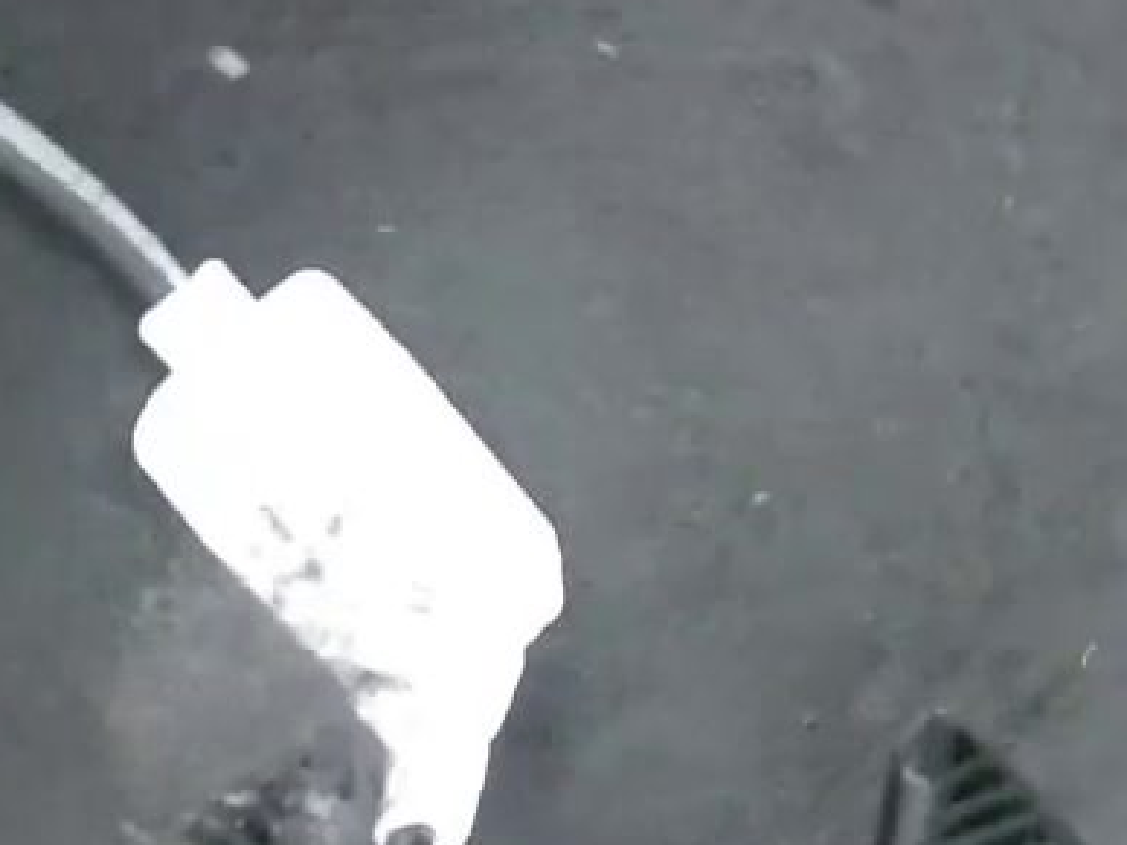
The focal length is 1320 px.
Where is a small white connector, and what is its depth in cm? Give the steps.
Pixel: (297, 437)
Opposite edges: (201, 268), (497, 730)
Span in the image = √((497 - 201)² + (730 - 268)²) = 549 px
True span ≈ 7.4 cm
Distance = focal length · true span / span in the image = 1320 · 7.4 / 549 = 17.8 cm
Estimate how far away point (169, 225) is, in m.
0.157
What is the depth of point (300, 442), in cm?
16.7
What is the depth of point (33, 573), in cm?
17.5
